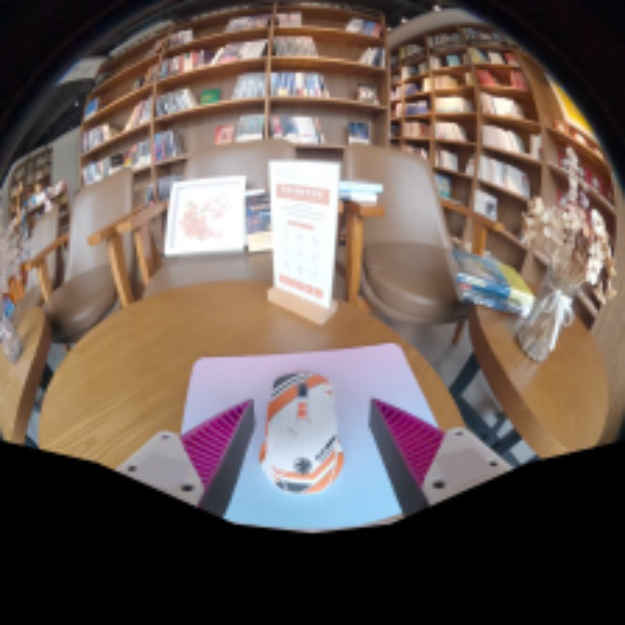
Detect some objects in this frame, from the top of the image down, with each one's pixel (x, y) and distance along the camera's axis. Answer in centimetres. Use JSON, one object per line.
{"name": "book", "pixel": [358, 132], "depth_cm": 144.9}
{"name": "book", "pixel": [224, 135], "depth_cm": 139.8}
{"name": "brown leather chair", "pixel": [249, 160], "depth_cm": 77.1}
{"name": "book", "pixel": [445, 185], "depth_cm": 222.0}
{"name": "book", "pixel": [350, 185], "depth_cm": 57.2}
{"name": "white menu sign", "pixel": [302, 193], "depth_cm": 27.2}
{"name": "book", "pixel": [258, 202], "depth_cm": 77.1}
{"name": "book", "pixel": [484, 205], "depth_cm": 164.5}
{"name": "white framed picture", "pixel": [205, 216], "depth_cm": 74.5}
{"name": "brown leather chair", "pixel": [408, 274], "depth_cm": 68.6}
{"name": "book", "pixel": [498, 277], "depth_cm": 40.6}
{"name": "white and orange mouse", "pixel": [302, 453], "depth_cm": 16.5}
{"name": "pastel mouse pad", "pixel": [364, 492], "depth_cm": 16.3}

